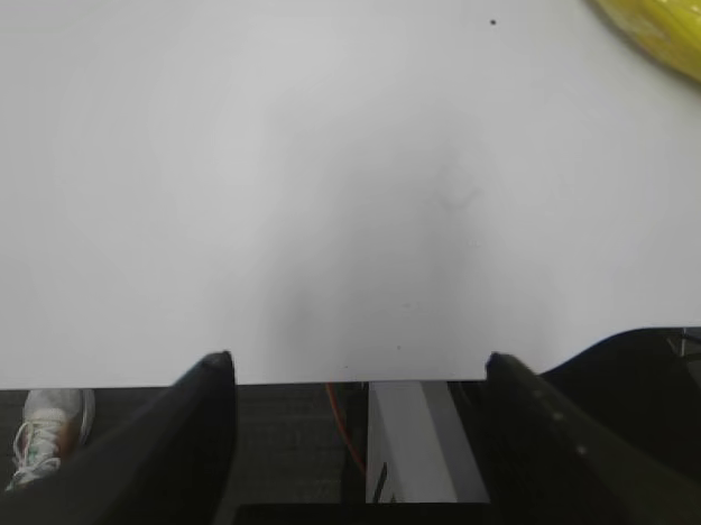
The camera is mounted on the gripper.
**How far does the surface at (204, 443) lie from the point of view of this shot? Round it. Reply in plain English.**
The camera sees the surface at (204, 443) at a depth of 10 centimeters.

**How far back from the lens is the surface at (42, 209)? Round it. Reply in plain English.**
The surface at (42, 209) appears at a camera distance of 24 centimeters.

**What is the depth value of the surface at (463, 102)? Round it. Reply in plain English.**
The photo places the surface at (463, 102) at a depth of 25 centimeters.

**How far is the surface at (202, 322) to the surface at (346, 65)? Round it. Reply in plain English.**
Going straight from the surface at (202, 322) to the surface at (346, 65) covers 13 centimeters.

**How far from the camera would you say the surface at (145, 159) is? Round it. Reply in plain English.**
As far as I can tell, the surface at (145, 159) is 24 centimeters from the camera.

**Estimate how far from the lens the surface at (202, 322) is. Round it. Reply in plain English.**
From the viewpoint of this photo, the surface at (202, 322) is 25 centimeters away.

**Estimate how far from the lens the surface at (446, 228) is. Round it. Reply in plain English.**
In this image, the depth of the surface at (446, 228) is roughly 25 centimeters.

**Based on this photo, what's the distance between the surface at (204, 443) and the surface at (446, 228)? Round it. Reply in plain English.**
A straight line from the surface at (204, 443) to the surface at (446, 228) would be 17 centimeters long.

